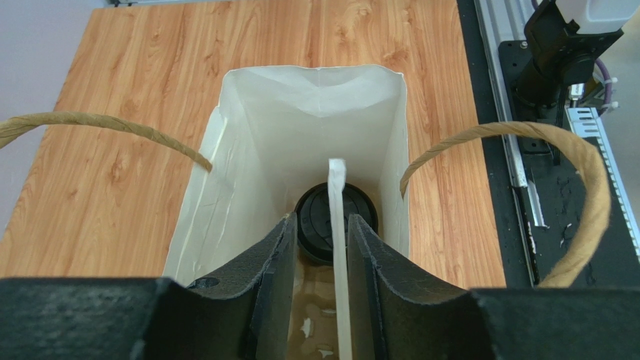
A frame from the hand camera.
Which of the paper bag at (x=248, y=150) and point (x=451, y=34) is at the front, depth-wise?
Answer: the paper bag at (x=248, y=150)
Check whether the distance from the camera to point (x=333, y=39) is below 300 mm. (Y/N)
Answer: N
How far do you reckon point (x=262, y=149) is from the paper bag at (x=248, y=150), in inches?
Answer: 1.0 in
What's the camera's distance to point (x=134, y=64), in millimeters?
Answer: 583 mm
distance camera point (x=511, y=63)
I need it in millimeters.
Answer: 503 mm
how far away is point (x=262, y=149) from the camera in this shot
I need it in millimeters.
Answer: 275 mm
